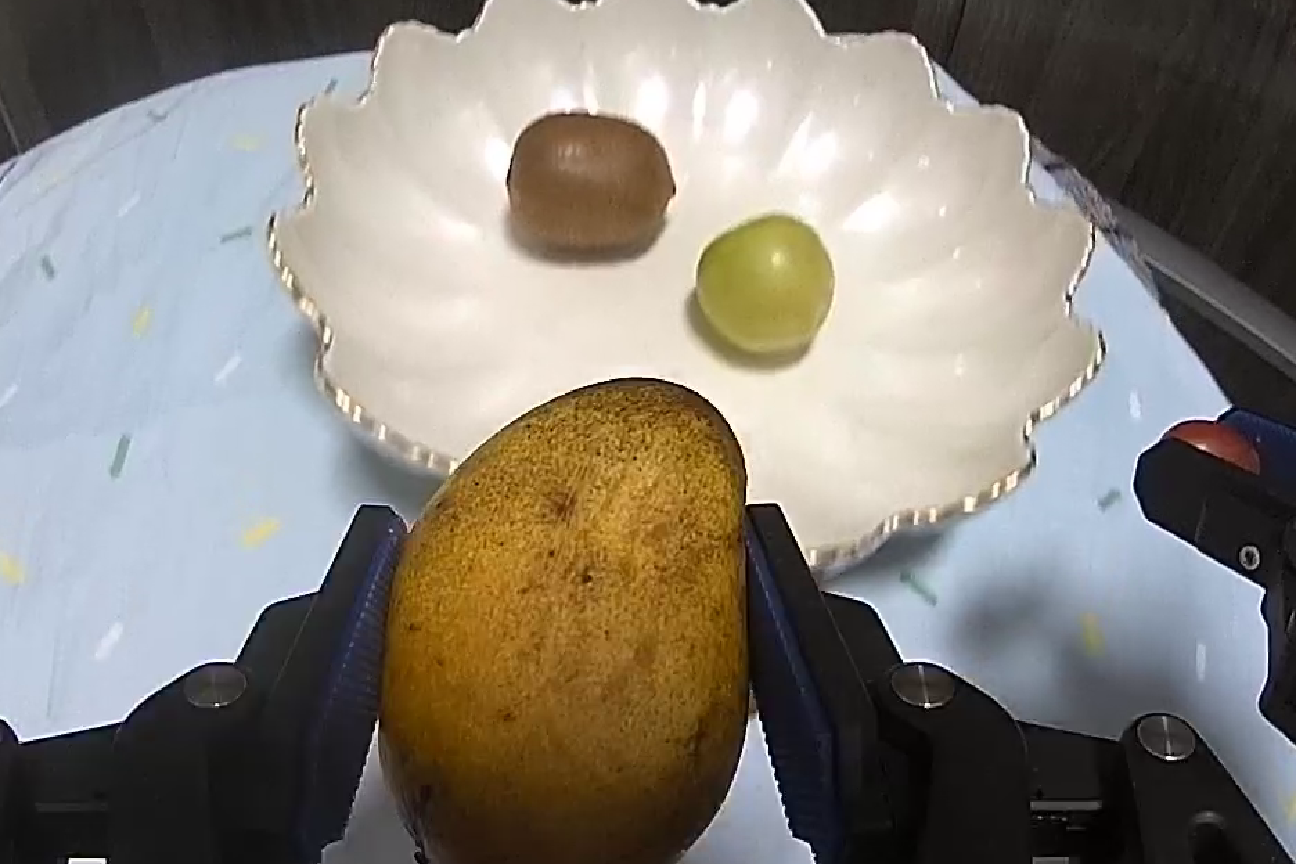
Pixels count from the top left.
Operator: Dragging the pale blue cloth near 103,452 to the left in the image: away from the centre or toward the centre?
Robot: away from the centre
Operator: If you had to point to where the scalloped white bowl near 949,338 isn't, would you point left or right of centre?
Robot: left
